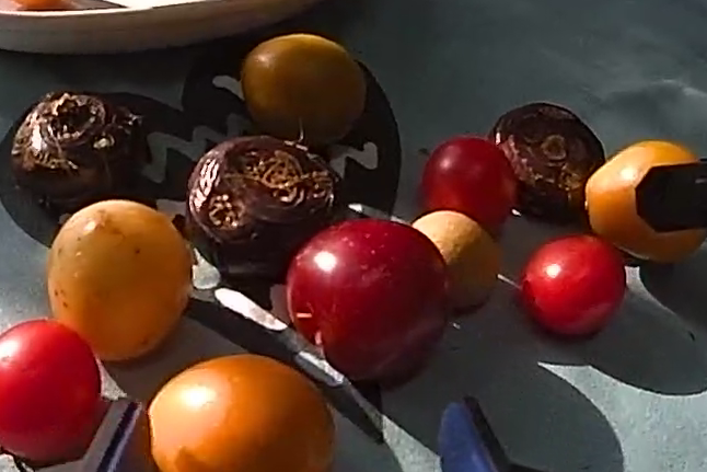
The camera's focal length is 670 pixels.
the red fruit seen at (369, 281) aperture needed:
4 cm
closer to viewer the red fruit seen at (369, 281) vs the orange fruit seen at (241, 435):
the orange fruit
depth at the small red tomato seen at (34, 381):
14 cm
